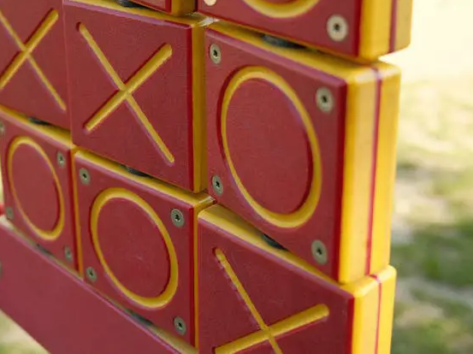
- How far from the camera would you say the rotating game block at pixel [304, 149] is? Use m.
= 0.891
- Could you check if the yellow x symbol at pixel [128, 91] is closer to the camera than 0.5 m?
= no
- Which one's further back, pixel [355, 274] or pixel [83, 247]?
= pixel [83, 247]
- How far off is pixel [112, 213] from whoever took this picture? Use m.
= 1.121
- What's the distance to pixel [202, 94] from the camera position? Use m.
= 0.980
